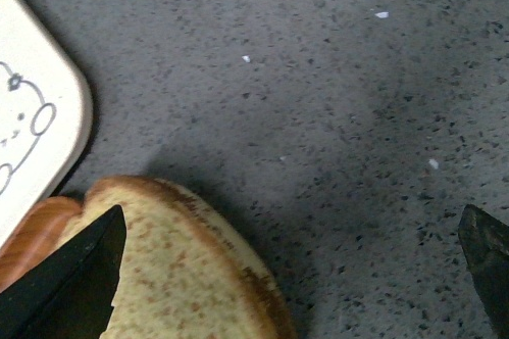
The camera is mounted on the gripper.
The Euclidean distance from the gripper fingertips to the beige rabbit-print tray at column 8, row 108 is 20.9 centimetres.
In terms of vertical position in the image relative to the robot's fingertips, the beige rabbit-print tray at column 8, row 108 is further up.
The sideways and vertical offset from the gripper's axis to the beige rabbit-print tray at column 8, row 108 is 15.3 centimetres to the left and 4.3 centimetres down.
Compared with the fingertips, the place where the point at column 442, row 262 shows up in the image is lower.
